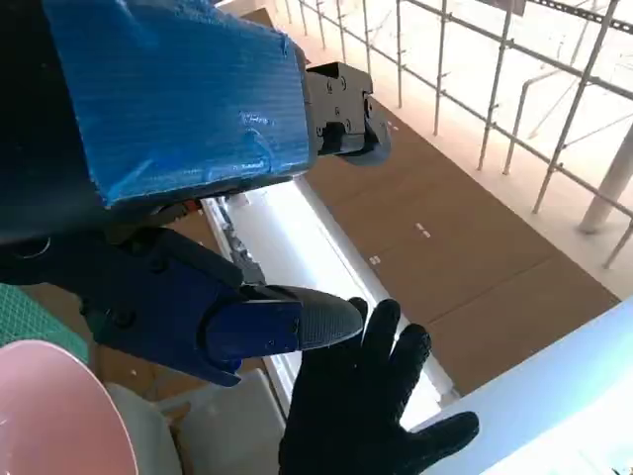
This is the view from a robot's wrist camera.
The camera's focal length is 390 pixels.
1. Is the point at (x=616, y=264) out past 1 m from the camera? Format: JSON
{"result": true}
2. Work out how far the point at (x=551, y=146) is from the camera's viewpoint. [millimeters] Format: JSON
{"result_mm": 2572}
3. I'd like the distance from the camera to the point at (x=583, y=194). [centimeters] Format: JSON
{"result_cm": 251.1}
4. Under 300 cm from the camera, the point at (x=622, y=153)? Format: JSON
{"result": true}
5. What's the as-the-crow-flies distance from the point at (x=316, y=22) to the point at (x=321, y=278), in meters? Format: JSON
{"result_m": 3.265}
